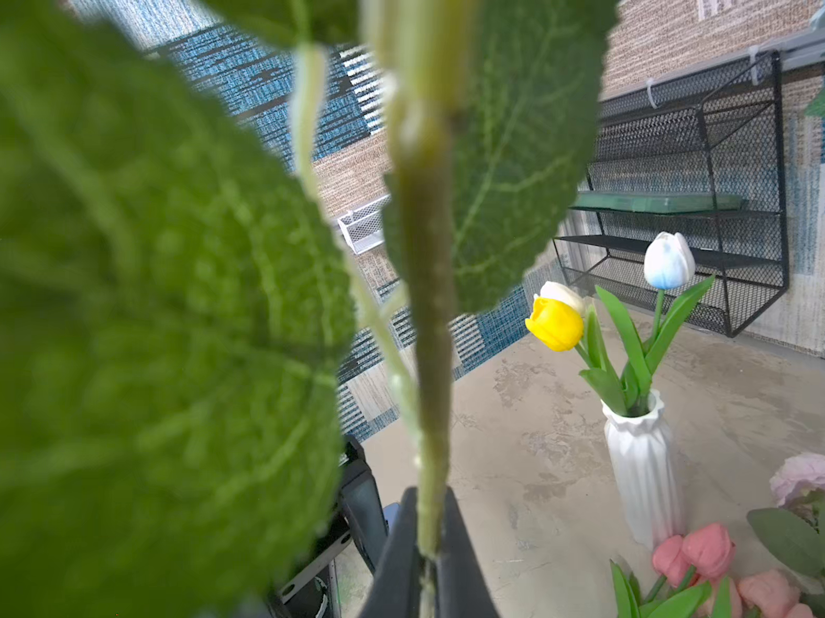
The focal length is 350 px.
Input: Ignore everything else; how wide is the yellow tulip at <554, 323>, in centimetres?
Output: 4.1 cm.
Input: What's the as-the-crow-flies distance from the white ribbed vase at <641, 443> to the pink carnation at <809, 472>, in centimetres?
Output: 17.9 cm.
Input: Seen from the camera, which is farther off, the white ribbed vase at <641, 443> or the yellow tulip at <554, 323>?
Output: The white ribbed vase.
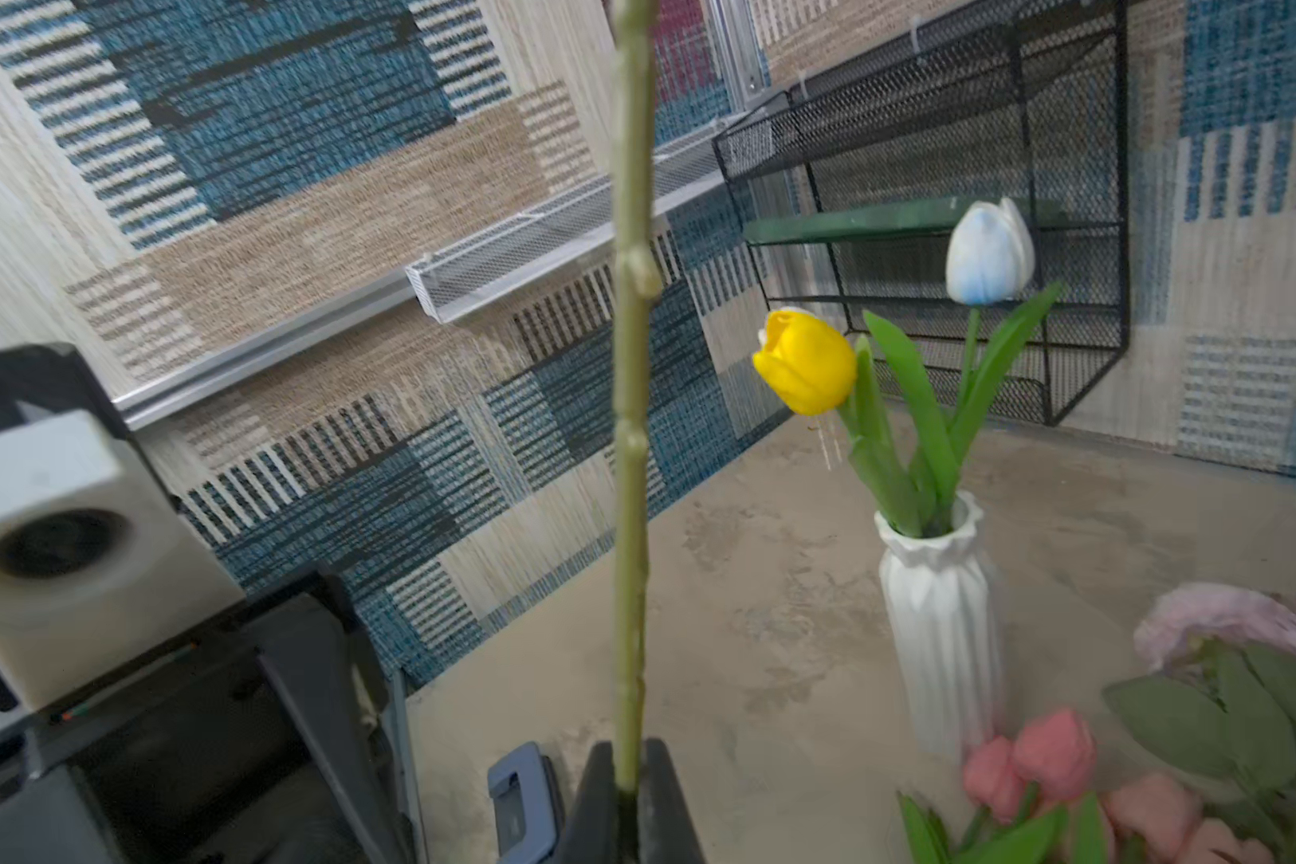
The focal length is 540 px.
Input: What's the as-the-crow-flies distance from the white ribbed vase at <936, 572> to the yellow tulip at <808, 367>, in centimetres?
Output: 15.1 cm.
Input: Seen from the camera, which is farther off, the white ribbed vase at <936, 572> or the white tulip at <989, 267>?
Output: The white ribbed vase.
